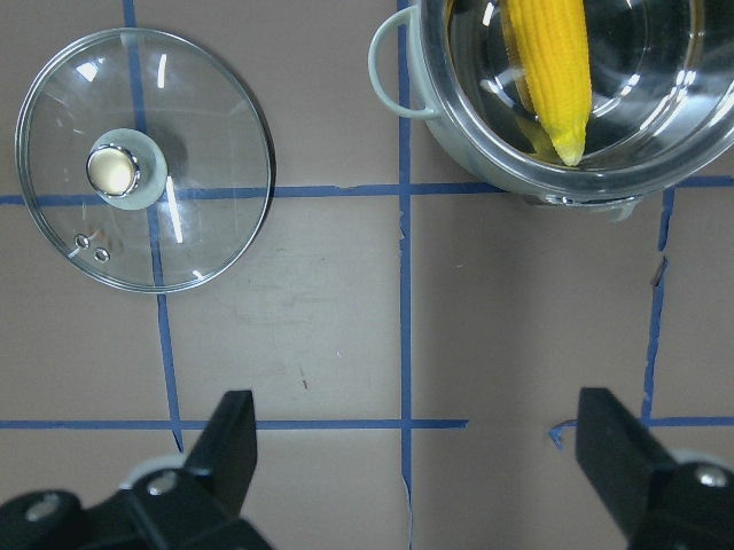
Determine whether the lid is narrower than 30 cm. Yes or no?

yes

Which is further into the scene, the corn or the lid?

the lid

